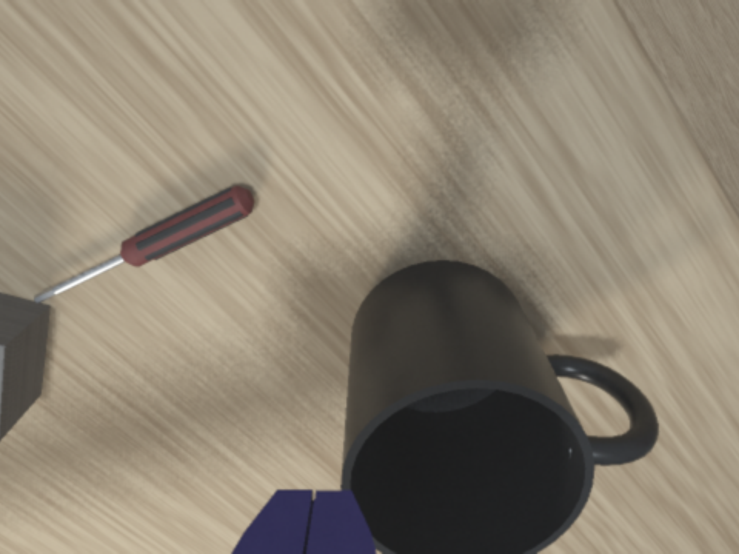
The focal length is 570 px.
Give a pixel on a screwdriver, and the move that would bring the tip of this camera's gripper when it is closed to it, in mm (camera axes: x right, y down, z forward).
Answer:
(170, 234), offset (-67, -69, 100)

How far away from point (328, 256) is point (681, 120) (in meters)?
0.15

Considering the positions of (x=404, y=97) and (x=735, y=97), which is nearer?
(x=404, y=97)

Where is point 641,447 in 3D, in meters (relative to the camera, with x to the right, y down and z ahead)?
(0.094, 0.059, 0.194)

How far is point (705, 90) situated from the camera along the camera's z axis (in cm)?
86.8

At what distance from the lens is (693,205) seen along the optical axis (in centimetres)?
23.7

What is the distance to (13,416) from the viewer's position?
25.3 cm

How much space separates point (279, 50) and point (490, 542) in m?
0.20

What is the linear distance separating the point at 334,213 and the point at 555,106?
0.10 meters

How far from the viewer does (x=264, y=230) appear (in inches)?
9.57

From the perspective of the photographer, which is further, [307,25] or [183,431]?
[183,431]

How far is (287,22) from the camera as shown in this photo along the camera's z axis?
0.688 ft

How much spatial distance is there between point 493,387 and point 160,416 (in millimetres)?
185

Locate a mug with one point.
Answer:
(473, 439)

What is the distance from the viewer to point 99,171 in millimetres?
233

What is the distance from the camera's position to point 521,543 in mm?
199

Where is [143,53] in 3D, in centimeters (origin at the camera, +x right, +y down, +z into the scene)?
(-8.3, -8.3, 21.5)

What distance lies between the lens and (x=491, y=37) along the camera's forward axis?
21.1 cm
